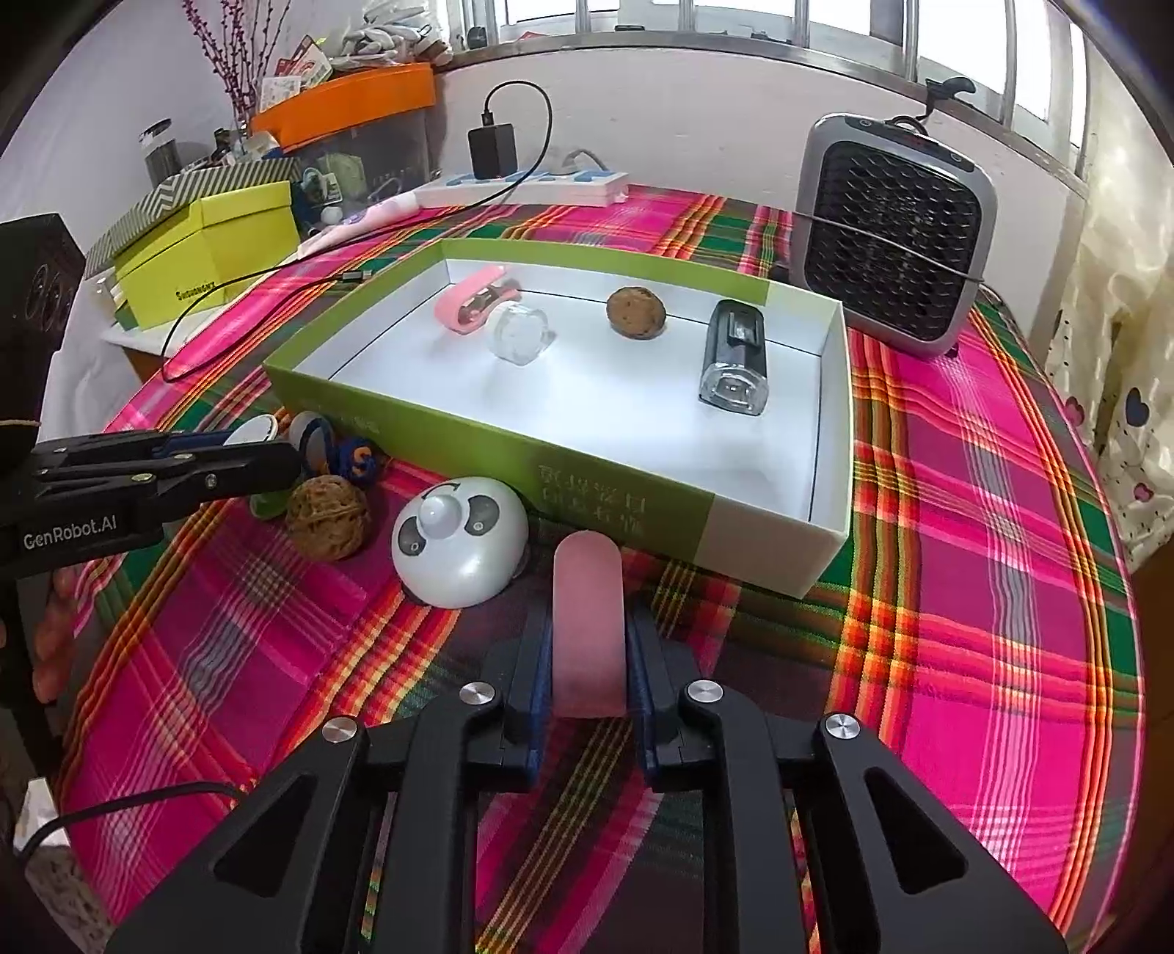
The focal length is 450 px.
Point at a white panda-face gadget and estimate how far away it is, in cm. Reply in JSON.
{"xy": [459, 540], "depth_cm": 12.3}
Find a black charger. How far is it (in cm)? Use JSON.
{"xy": [494, 151], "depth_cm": 38.6}
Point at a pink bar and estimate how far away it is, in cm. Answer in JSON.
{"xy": [589, 624], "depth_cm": 10.5}
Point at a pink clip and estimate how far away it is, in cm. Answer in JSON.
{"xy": [470, 301], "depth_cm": 21.5}
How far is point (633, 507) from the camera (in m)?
0.13
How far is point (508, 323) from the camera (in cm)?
19.0
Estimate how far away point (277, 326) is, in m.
0.27
